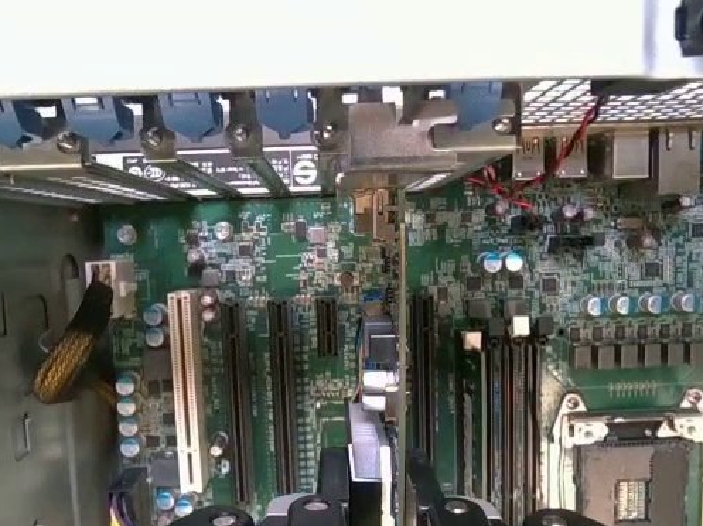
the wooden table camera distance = Not in the image.
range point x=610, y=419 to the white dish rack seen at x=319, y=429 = No white dish rack in this image.
point x=34, y=433 vs point x=470, y=185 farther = Point x=470, y=185.
